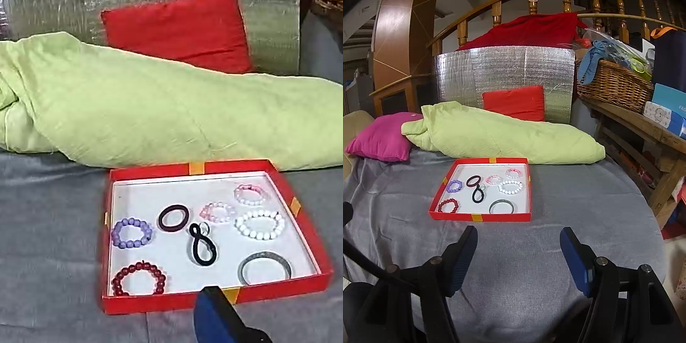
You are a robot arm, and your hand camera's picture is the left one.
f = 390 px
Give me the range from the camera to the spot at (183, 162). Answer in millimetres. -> ~645 millimetres
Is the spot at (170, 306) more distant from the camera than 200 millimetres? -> Yes
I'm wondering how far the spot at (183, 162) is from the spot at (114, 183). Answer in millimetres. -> ~120 millimetres
